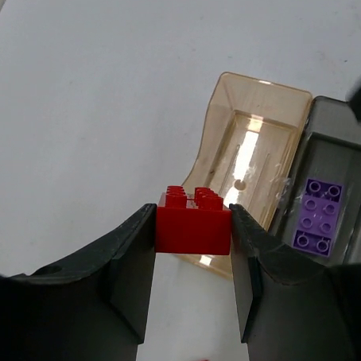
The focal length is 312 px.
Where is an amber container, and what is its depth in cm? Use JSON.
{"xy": [254, 160], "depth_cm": 30.7}
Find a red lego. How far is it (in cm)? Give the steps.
Location: (193, 227)
Edges: (155, 219), (230, 222)
Size in pixels = √((230 − 155)² + (222 − 219)²) = 75 px
Real size ≈ 2.9 cm
Distance from the camera = focal length × real size ÷ size in pixels = 312 × 2.9 ÷ 75 = 12.1 cm
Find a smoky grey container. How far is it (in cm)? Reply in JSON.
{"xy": [353, 181], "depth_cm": 28.4}
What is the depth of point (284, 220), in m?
0.287
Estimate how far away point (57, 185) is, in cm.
34.5
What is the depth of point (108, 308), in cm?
7.2
